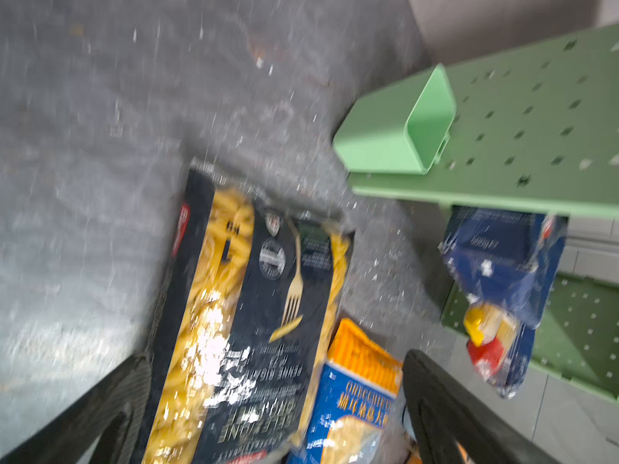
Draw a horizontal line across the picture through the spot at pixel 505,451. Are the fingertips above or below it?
above
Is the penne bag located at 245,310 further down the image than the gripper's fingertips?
no
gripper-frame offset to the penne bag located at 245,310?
left by 2.4 cm / down by 6.7 cm / forward by 9.6 cm
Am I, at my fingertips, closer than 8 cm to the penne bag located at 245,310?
no
